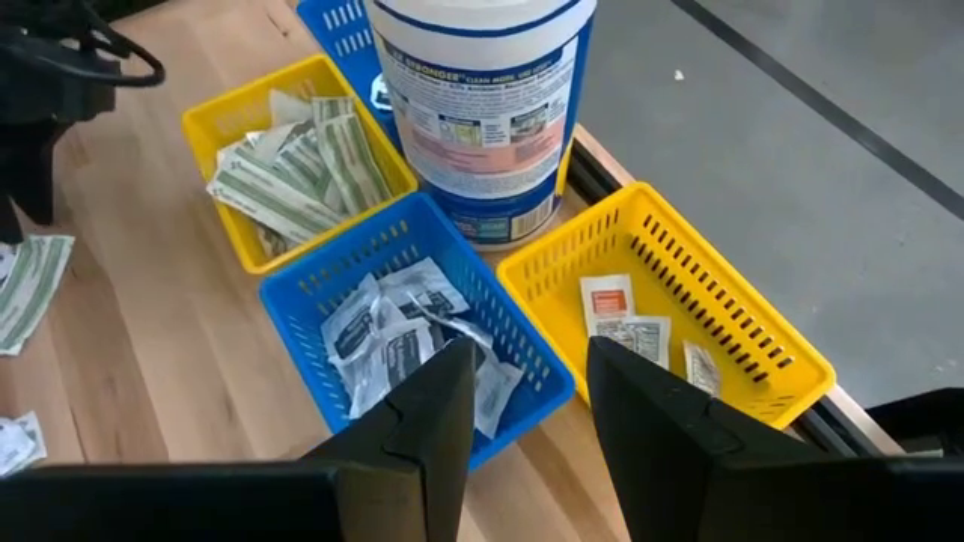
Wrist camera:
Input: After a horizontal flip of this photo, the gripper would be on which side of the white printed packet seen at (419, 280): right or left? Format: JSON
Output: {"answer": "left"}
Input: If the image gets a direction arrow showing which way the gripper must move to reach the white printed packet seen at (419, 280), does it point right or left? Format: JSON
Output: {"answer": "left"}
